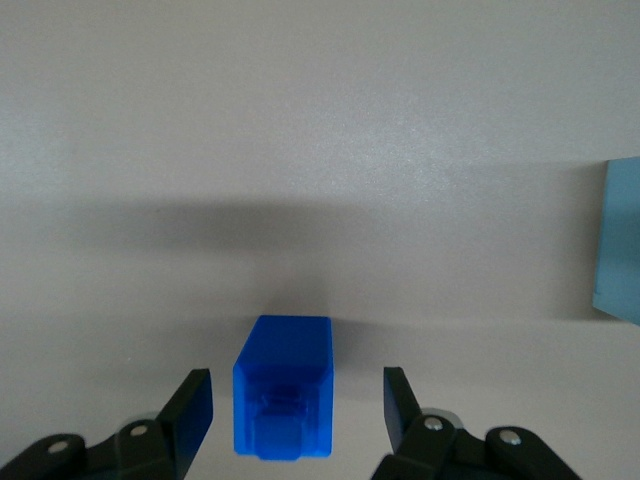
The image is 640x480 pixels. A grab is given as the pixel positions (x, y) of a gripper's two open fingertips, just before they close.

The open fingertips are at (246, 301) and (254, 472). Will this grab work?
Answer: Yes

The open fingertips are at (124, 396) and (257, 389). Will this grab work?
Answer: No

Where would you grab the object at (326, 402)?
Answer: [[219, 390], [354, 388]]

